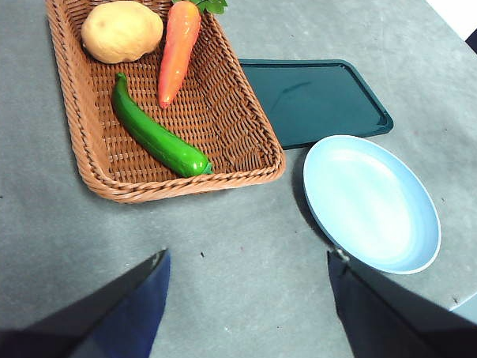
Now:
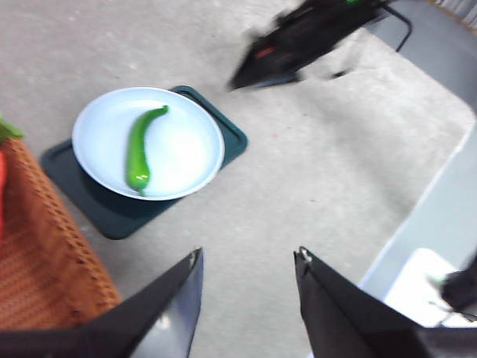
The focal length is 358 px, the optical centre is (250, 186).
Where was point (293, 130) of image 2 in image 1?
[434, 137]
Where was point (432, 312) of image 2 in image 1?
out of view
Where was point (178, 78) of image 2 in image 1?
[340, 56]
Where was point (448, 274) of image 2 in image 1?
out of view
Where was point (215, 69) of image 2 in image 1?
[373, 63]
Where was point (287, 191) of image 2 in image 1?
[422, 182]
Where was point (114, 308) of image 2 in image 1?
on the gripper
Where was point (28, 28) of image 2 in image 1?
out of view
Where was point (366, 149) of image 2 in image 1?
out of view
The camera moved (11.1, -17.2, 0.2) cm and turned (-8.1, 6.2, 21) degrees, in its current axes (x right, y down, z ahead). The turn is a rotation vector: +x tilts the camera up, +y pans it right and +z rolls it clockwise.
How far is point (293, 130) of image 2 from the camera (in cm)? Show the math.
In image 1: (434, 137)
Lens distortion: small
With the camera's turn undone = (434, 137) rotated by (8.1, -6.2, -21) degrees = (356, 32)
Parallax in y = 32 - 130 = -98 px
Pixels from centre = 32 - 186 = -154 px
Depth = (focal length × move down - pixels from centre × move ahead) / parallax = (358 × (-17.2) - (-154) × 0.2) / (-98) = (-6157.6 - (-30.8)) / (-98) = -6126.8 / (-98) = 62.5 cm
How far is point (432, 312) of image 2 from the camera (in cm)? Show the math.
In image 1: out of view, so can't triangulate
Depth by eye ≈ 49.9 cm
